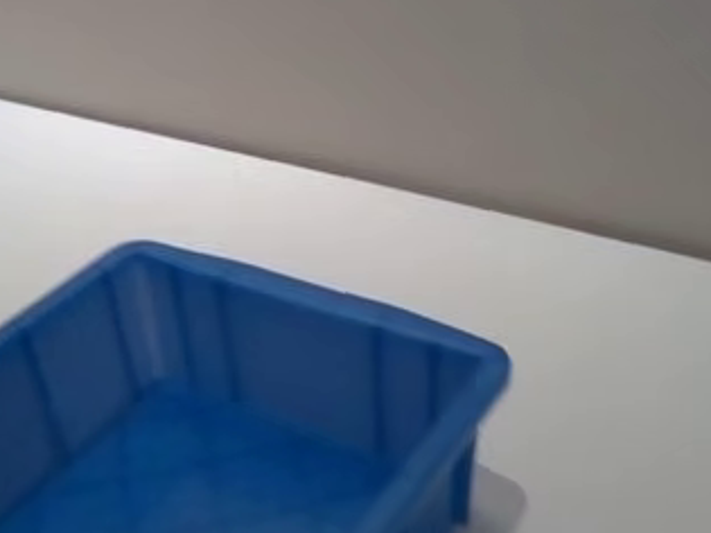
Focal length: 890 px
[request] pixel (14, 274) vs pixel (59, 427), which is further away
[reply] Pixel (14, 274).
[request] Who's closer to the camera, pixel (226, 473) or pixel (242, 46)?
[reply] Pixel (226, 473).
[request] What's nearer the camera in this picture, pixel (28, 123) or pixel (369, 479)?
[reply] Pixel (369, 479).
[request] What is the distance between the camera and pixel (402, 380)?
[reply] ~33.5 cm.
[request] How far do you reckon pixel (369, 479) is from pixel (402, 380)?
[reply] ~4.8 cm.
